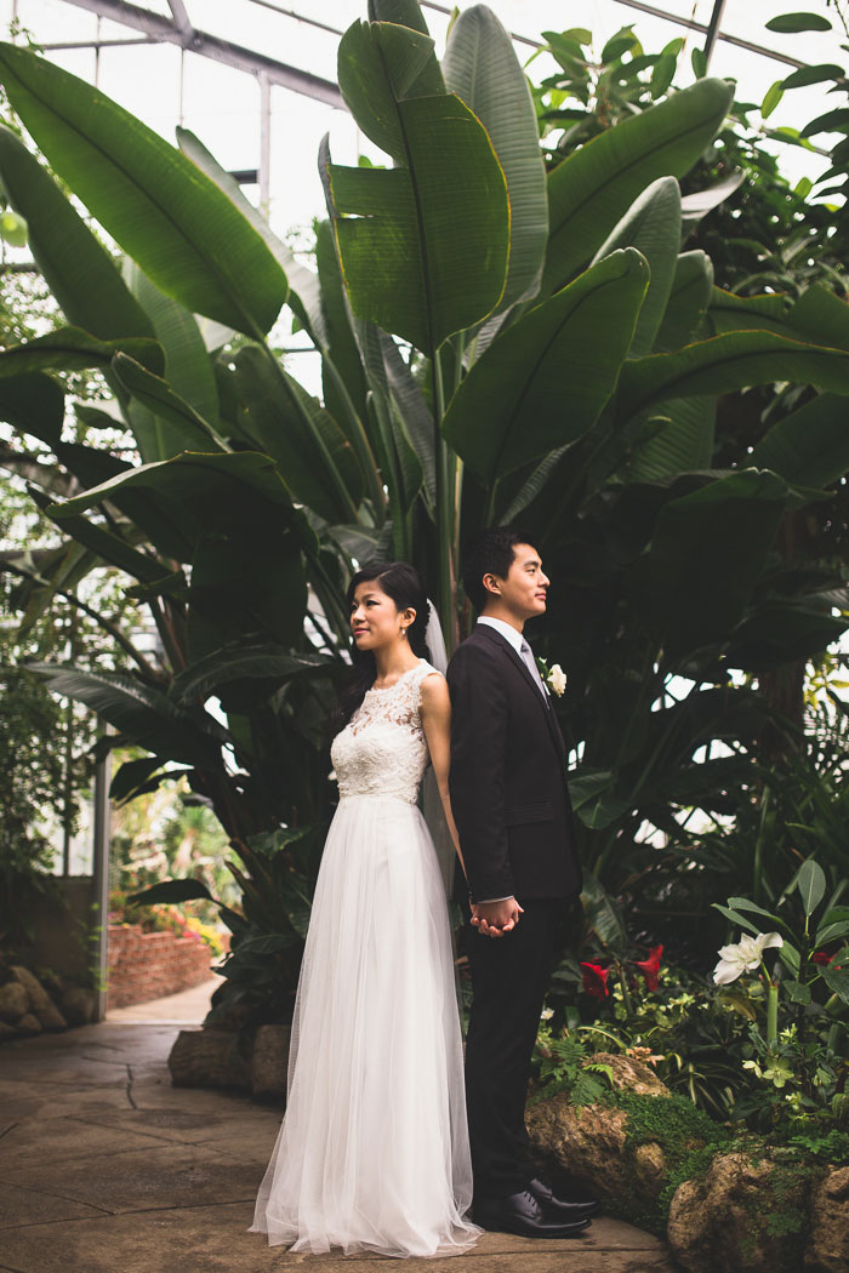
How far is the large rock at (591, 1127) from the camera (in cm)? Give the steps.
Edge pixels: (605, 1055), (605, 1205)
Actual size ≈ 30.9 cm
Apparent size = 1205 - 1055 = 150 px
Focal length ≈ 1120 px
Distance = focal length · actual size / apparent size = 1120 · 30.9 / 150 = 230.7 cm
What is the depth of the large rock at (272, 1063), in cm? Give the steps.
Edge pixels: (272, 1025), (266, 1101)
Actual size ≈ 24.0 cm
Apparent size = √((272 - 266)² + (1101 - 1025)²) = 76 px
Distance = focal length · actual size / apparent size = 1120 · 24.0 / 76 = 353.7 cm
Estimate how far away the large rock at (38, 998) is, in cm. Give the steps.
Edge pixels: (15, 965), (59, 1031)
Actual size ≈ 37.4 cm
Apparent size = √((59 - 15)² + (1031 - 965)²) = 79 px
Distance = focal length · actual size / apparent size = 1120 · 37.4 / 79 = 530.2 cm
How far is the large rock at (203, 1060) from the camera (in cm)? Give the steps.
Edge pixels: (167, 1061), (249, 1061)
Actual size ≈ 28.2 cm
Apparent size = 249 - 167 = 82 px
Distance = focal length · actual size / apparent size = 1120 · 28.2 / 82 = 385.2 cm
